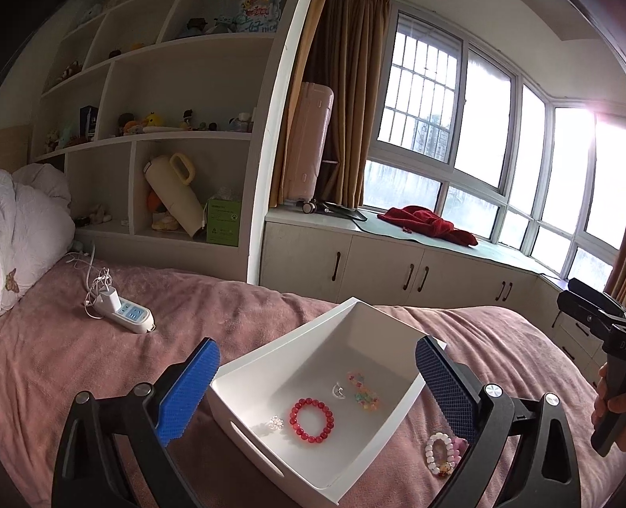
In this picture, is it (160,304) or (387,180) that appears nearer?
(160,304)

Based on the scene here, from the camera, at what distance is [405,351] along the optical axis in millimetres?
367

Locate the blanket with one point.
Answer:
(74, 347)

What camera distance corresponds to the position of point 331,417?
0.935ft

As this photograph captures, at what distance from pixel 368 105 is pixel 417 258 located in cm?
90.8

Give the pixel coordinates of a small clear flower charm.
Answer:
(275,423)

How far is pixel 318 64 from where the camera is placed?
3.746ft

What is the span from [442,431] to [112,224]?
41.47 inches

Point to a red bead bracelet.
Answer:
(312,419)

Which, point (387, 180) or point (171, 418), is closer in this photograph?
point (171, 418)

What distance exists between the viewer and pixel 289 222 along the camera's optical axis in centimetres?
97.0

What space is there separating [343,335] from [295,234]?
0.621m

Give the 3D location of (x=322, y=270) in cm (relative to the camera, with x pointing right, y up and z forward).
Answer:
(4.0, -6.9, 104.7)

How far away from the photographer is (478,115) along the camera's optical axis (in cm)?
138.2

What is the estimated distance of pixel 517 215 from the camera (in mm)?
1692

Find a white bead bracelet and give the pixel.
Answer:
(437, 453)

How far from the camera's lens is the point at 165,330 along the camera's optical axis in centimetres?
37.7

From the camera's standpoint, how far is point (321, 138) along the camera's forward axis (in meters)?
1.052

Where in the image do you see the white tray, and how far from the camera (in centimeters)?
(273, 355), 28.1 centimeters

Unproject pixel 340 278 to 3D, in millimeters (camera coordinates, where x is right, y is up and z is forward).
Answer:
(121, -107, 1065)

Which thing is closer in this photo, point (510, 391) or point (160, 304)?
point (510, 391)

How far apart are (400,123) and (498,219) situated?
119.6 centimetres

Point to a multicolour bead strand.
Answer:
(364,392)
